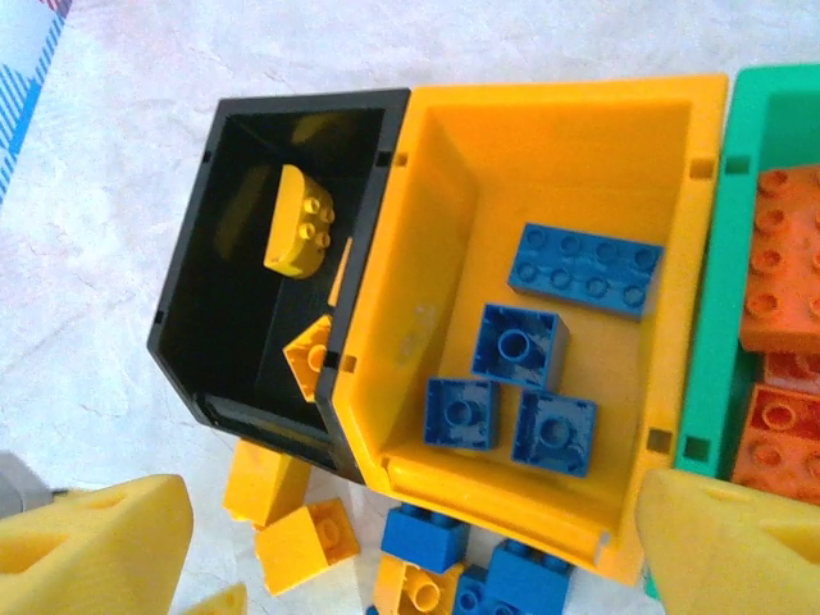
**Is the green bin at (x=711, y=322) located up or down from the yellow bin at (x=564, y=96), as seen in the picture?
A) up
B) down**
B

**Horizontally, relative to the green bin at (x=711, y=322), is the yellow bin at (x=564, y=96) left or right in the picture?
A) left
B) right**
A

